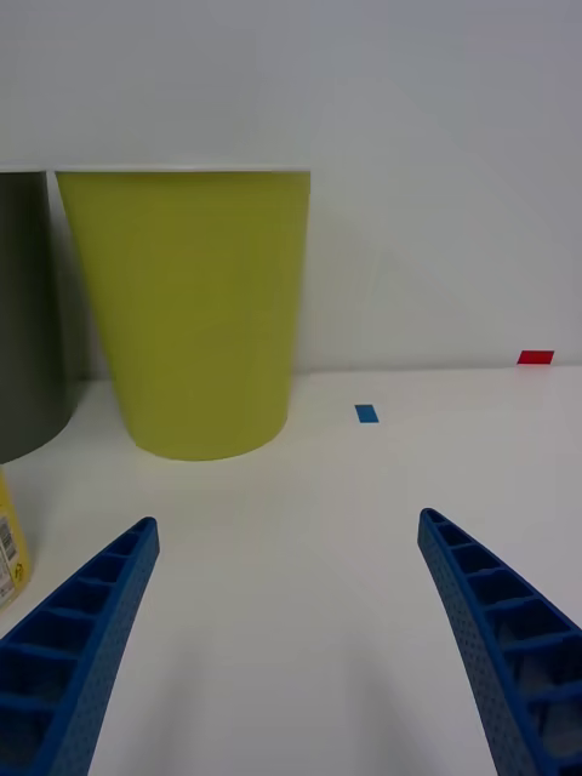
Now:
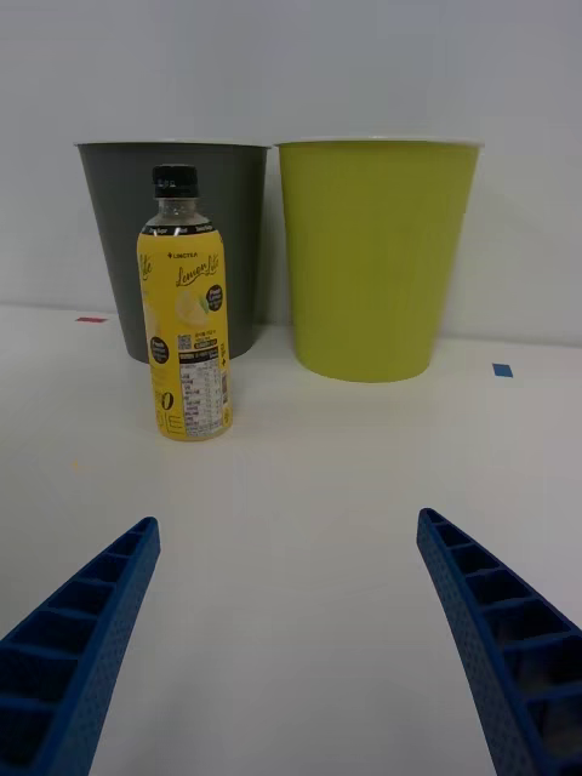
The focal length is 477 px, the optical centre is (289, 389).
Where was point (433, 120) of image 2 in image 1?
[257, 132]
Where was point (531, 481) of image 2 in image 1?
[423, 588]
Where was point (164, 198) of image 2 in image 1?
out of view
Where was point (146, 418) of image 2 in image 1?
out of view
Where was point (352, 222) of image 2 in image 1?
[167, 274]
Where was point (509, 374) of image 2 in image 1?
[374, 417]
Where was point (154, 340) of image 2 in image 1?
out of view
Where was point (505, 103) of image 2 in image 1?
[333, 115]
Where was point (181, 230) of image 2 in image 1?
out of view
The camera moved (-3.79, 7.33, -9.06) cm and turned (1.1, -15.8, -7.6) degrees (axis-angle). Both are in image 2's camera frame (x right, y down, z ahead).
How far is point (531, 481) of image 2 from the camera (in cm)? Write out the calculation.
Same point in image 1: (423, 588)
Lens distortion: small
Without the rotation = (423, 588) rotated by (-1.1, 15.8, 7.6) degrees = (549, 651)
Shift in y = 651 - 481 = 170 px
Pixels from centre = 651 - 389 = 262 px
Depth = (focal length · move down - pixels from centre · move ahead) / shift = (477 · 7.33 - 262 · (-9.06)) / 170 = (3496.41 - (-2373.72)) / 170 = 5870.13 / 170 = 34.5 cm
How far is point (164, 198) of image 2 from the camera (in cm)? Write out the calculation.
Same point in image 1: out of view, so can't triangulate
Depth ≈ 32.4 cm
